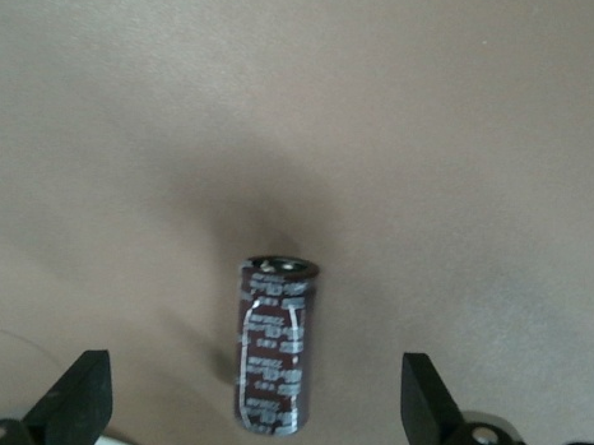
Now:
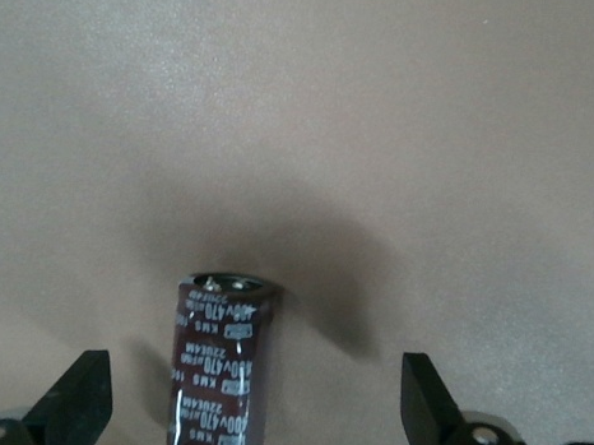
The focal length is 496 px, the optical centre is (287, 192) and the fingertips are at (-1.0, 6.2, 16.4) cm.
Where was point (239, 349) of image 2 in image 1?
[294, 317]
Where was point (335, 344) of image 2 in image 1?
[363, 309]
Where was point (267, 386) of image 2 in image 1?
[313, 345]
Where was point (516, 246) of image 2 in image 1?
[510, 227]
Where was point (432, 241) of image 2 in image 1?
[441, 224]
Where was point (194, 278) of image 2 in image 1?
[252, 261]
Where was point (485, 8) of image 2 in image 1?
[481, 28]
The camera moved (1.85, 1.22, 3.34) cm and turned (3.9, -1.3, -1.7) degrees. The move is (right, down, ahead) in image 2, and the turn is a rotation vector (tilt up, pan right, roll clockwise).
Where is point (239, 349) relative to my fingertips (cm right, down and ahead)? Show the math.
Same point in image 1: (294, 317)
Lens distortion: small
Without the rotation = (294, 317) rotated by (-3.9, 1.3, 1.7) degrees = (301, 354)
Parallax in x = 301 - 239 = 62 px
Pixels from centre = 301 - 287 = 14 px
Depth = (focal length * move right - pixels from centre * move ahead) / parallax = (496 * 1.85 - 14 * 3.34) / 62 = (917.6 - 46.76) / 62 = 870.84 / 62 = 14.0 cm
Right of the camera = (x - centre x) * depth / focal length = (239 - 287) * 14.0 / 496 = -1.4 cm
Down from the camera = (y - centre y) * depth / focal length = (349 - 192) * 14.0 / 496 = 4.4 cm
Offset = (right, down, depth) - fingertips = (-1.4, 4.4, 14.0) - (-1.0, 6.2, 16.4) = (-0.4, -1.8, -2.4) cm
Between the fingers? no
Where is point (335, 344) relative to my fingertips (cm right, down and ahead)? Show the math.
Same point in image 1: (363, 309)
Lens distortion: small
Without the rotation = (363, 309) rotated by (-3.9, 1.3, 1.7) degrees = (372, 348)
Parallax in x = 372 - 335 = 37 px
Pixels from centre = 372 - 287 = 85 px
Depth = (focal length * move right - pixels from centre * move ahead) / parallax = (496 * 1.85 - 85 * 3.34) / 37 = (917.6 - 283.9) / 37 = 633.7 / 37 = 17.1 cm
Right of the camera = (x - centre x) * depth / focal length = (335 - 287) * 17.1 / 496 = 1.7 cm
Down from the camera = (y - centre y) * depth / focal length = (344 - 192) * 17.1 / 496 = 5.2 cm
Offset = (right, down, depth) - fingertips = (1.7, 5.2, 17.1) - (-1.0, 6.2, 16.4) = (2.7, -1.0, 0.7) cm
Between the fingers? maybe
